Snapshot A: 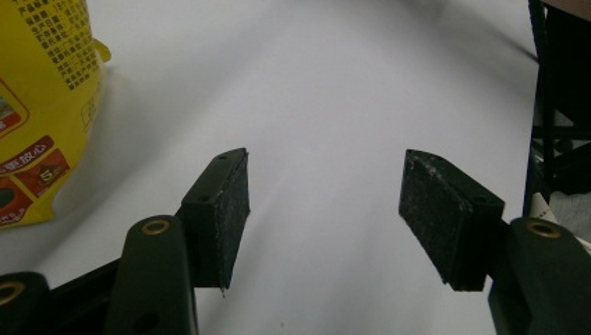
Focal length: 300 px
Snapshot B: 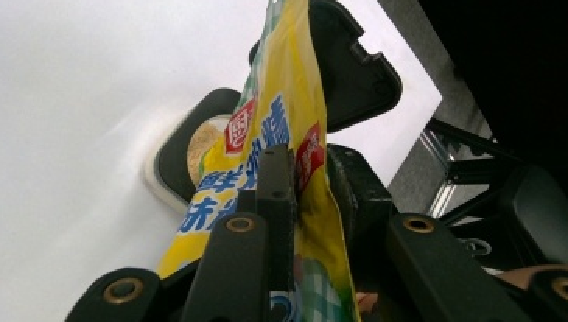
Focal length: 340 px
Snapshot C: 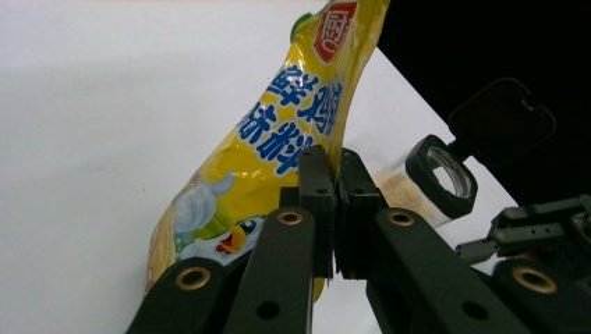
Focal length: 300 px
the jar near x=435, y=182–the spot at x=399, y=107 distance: 25 cm.
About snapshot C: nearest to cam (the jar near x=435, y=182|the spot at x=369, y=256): The spot at x=369, y=256.
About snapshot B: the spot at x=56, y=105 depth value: 23 cm.
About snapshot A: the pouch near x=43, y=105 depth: 10 cm.
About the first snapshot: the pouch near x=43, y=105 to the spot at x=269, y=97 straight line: 12 cm.
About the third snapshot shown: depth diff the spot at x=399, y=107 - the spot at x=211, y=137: 21 cm.
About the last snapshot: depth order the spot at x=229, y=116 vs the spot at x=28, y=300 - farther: The spot at x=229, y=116.
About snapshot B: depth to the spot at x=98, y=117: 24 cm.
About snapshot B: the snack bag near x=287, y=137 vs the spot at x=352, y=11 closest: The snack bag near x=287, y=137.
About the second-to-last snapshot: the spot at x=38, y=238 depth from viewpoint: 22 cm.
